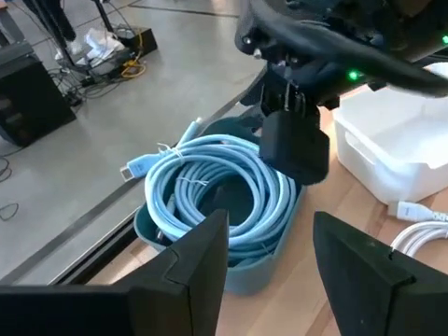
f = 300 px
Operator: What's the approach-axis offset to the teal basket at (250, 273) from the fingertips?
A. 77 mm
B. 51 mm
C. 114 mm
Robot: C. 114 mm
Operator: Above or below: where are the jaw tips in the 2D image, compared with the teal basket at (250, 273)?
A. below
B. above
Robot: B. above
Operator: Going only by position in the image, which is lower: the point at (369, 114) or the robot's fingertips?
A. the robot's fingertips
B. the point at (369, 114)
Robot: A. the robot's fingertips
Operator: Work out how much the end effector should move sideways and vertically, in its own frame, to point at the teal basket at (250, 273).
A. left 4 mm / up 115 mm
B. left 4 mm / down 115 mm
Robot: B. left 4 mm / down 115 mm
